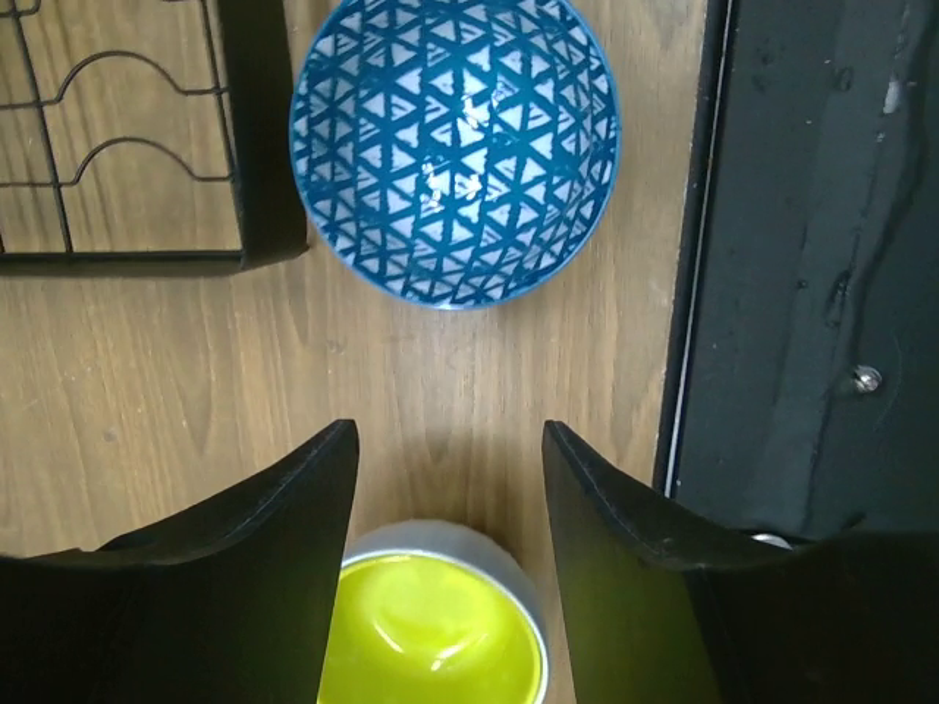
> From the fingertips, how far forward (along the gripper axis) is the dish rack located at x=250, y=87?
~4.8 inches
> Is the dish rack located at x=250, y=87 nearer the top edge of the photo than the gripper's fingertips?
yes
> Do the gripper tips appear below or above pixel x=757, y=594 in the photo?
above
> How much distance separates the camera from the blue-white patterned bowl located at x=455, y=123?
~9.5 inches
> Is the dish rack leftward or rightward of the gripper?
left
